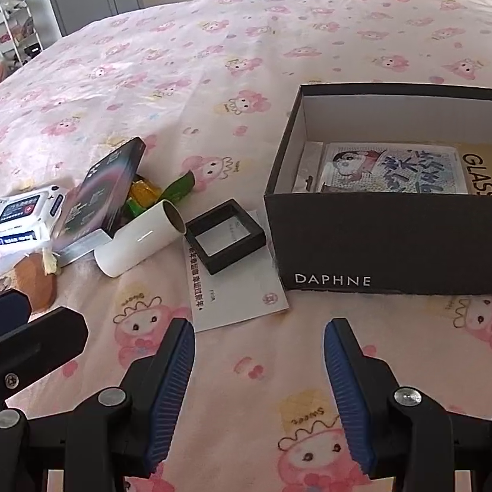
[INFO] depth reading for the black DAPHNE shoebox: 29.1 cm
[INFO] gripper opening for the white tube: 4.2 cm
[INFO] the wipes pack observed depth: 42.6 cm
